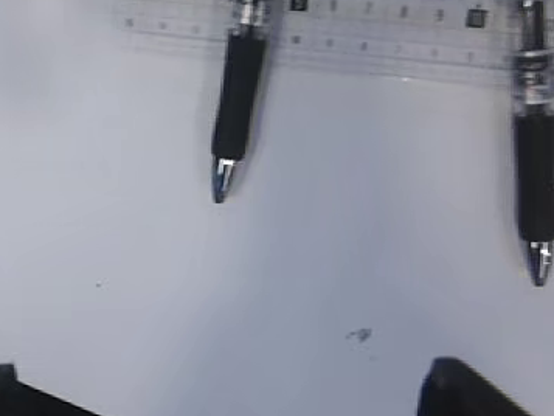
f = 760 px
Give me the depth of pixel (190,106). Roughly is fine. It's about 10 inches away.
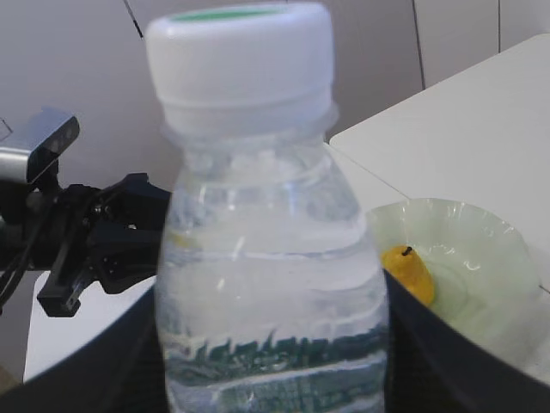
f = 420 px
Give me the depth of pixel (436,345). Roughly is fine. It's about 3 inches away.
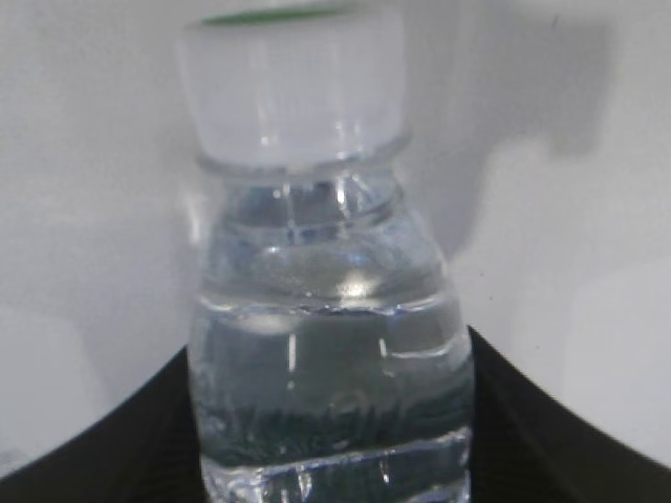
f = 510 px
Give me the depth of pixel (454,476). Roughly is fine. It's about 4 inches away.
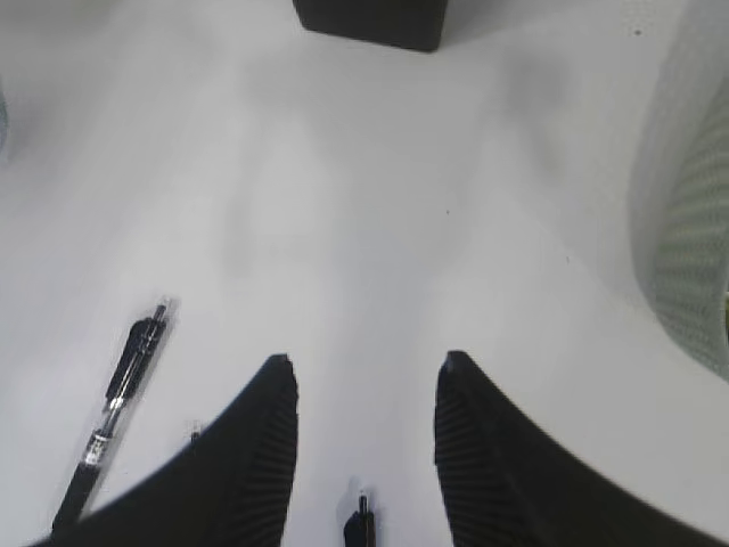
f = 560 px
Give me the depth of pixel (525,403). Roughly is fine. It's about 11 inches away.
